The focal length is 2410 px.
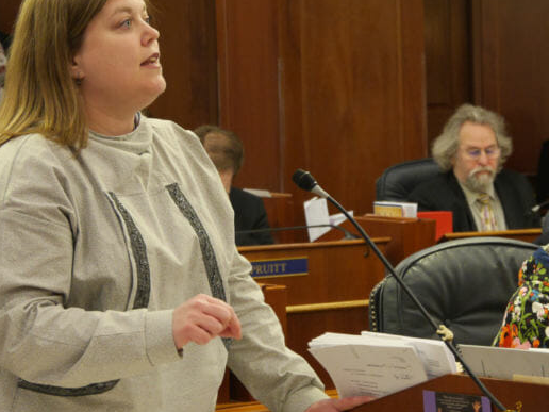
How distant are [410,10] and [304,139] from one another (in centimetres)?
107

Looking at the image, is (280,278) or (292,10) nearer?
(280,278)

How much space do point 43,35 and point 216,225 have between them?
0.46 m

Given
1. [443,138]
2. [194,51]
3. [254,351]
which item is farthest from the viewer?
[194,51]

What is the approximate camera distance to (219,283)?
365 cm

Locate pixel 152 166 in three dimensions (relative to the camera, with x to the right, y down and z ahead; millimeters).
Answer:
(-183, -59, 3639)

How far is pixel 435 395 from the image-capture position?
3664mm

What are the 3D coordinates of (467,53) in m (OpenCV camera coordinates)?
(1.55, -1.22, 19.36)

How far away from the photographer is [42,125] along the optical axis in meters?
3.42

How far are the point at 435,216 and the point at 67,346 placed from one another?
22.6ft

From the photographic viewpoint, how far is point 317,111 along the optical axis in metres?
13.8

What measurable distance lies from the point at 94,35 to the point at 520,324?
1787 millimetres

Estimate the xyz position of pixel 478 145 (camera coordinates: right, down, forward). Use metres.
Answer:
(0.94, -0.28, 11.17)

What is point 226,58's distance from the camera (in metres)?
13.8

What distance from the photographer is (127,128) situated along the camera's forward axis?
3618 mm

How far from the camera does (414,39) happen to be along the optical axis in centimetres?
1413

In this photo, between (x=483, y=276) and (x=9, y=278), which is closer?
(x=9, y=278)

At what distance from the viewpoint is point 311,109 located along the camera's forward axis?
45.0 feet

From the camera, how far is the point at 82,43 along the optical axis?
3.51 metres

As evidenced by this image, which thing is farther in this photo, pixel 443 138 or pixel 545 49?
pixel 545 49

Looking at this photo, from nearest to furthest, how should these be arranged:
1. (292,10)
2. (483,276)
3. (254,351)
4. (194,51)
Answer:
1. (254,351)
2. (483,276)
3. (292,10)
4. (194,51)

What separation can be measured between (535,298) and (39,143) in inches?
75.8

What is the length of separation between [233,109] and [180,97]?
4329 millimetres
